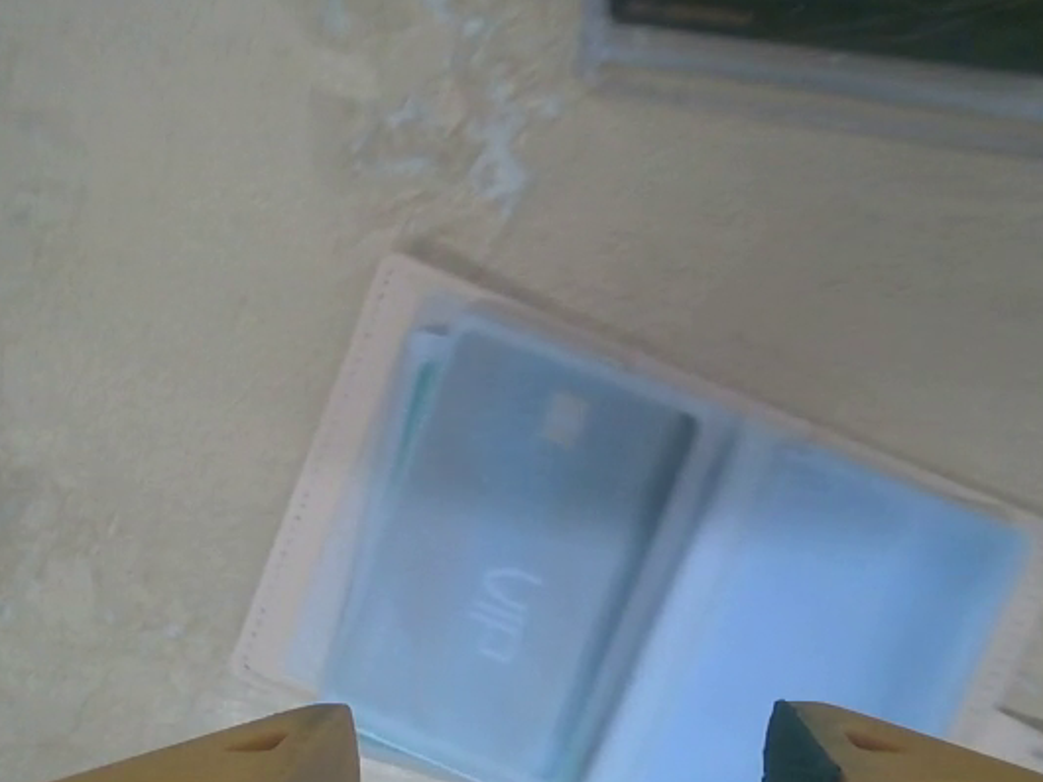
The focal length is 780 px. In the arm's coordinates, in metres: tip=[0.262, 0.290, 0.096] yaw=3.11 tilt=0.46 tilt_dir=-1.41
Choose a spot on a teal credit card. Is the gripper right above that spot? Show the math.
Teal credit card: at (516, 572)
Going straight down, the gripper lands at: (602, 607)
Error right in the picture ~ -0.018 m
Error up in the picture ~ 0.007 m
Picture right, in the arm's axes = (cos(yaw), sin(yaw)) = (cos(3.11), sin(3.11)) = (-1.000, 0.032)
Picture up, in the arm's axes = (-sin(yaw), cos(yaw)) = (-0.032, -1.000)
Move = error right * picture right + error up * picture up = -0.018 * (-1.000, 0.032) + 0.007 * (-0.032, -1.000) = (0.018, -0.008) m
Target = tip + move = (0.262, 0.290) + (0.018, -0.008) = (0.280, 0.282) m
Length of the move = sqrt(0.018**2 + (-0.008)**2) = 0.01970 m
Lined up (within 0.02 m)? 0.01970 < 0.02, so yes
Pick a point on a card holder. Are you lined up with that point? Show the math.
Card holder: at (860, 645)
Going straight down, the gripper lands at: (602, 607)
Error right in the picture ~ 0.056 m
Error up in the picture ~ -0.008 m
Picture right, in the arm's axes = (cos(yaw), sin(yaw)) = (cos(3.11), sin(3.11)) = (-1.000, 0.032)
Picture up, in the arm's axes = (-sin(yaw), cos(yaw)) = (-0.032, -1.000)
Move = error right * picture right + error up * picture up = 0.056 * (-1.000, 0.032) + (-0.008) * (-0.032, -1.000) = (-0.056, 0.010) m
Target = tip + move = (0.262, 0.290) + (-0.056, 0.010) = (0.206, 0.300) m
Length of the move = sqrt((-0.056)**2 + 0.010**2) = 0.057 m
Lined up (within 0.02 m)? 0.057 >= 0.02, so no
